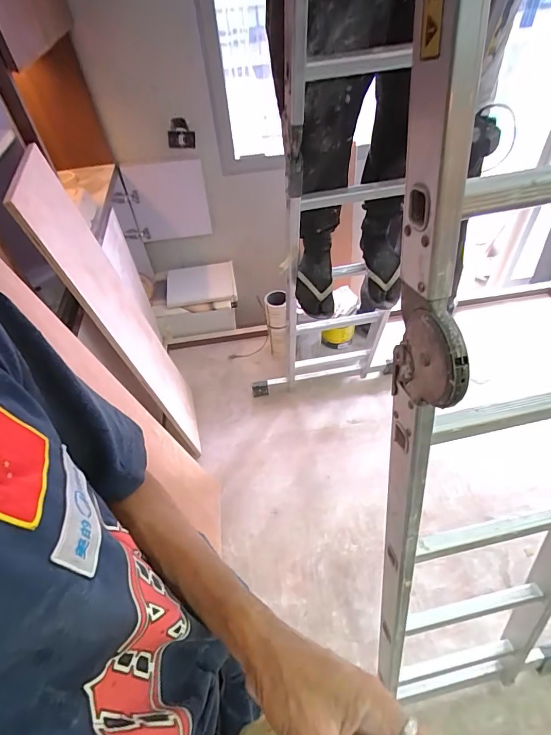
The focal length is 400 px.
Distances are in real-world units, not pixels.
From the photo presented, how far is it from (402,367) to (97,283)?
37.41 inches

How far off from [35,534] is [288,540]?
130.0 cm

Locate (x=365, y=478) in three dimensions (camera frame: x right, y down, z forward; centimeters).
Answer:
(33.8, 41.6, 152.0)

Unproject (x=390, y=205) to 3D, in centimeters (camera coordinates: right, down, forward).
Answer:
(28.9, -40.5, 101.5)

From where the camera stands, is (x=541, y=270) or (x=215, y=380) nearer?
(x=215, y=380)

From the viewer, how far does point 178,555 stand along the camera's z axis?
0.334 meters

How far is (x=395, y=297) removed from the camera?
3.681ft

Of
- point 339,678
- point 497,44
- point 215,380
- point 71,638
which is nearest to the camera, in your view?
point 71,638

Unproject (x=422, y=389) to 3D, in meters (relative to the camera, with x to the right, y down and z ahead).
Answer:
(0.154, 0.024, 0.425)

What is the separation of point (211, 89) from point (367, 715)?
6.368 ft

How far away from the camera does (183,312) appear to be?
6.625ft

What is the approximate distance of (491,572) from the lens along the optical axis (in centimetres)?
128.6

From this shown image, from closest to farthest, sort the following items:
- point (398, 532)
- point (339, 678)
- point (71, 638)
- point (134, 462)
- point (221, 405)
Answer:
1. point (71, 638)
2. point (339, 678)
3. point (134, 462)
4. point (398, 532)
5. point (221, 405)

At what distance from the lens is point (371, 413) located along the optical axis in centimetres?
172.9

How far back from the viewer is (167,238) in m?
2.087

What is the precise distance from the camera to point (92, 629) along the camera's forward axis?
214 millimetres

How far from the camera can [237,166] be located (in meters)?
1.902

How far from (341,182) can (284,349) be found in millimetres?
1167

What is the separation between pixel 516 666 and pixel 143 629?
3.964 feet

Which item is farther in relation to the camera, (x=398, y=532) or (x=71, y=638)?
(x=398, y=532)

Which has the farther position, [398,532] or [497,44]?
[497,44]

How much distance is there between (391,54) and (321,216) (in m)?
0.379

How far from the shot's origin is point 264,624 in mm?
282
